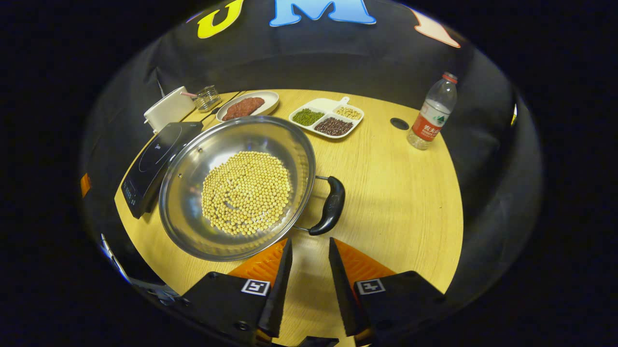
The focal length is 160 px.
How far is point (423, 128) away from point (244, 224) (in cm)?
38.5

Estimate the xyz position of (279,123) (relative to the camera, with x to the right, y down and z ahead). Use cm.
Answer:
(-5.2, -10.2, 24.0)

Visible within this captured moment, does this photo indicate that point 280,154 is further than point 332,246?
Yes

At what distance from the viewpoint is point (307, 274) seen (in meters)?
0.169

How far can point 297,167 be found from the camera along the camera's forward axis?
229 mm

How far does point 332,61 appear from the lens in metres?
0.369

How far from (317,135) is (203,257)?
0.321 m

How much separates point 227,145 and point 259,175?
4.39 inches

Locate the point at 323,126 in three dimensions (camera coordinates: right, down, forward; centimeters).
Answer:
(3.0, -12.9, 32.6)

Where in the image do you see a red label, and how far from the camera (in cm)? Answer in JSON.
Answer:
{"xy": [425, 129], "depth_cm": 23.7}

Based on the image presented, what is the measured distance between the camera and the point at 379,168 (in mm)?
262

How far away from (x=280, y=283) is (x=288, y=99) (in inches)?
20.81

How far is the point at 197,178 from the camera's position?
250 mm

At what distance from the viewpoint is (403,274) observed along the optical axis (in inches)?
2.47

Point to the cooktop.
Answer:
[154, 154]

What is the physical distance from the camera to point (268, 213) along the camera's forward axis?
8.63 inches

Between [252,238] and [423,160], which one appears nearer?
[252,238]

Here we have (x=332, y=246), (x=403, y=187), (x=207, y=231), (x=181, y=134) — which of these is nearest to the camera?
(x=332, y=246)

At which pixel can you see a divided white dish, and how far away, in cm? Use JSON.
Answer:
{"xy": [327, 118], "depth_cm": 34.7}

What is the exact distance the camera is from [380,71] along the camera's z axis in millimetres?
342

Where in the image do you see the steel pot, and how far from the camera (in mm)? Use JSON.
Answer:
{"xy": [192, 159], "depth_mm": 250}
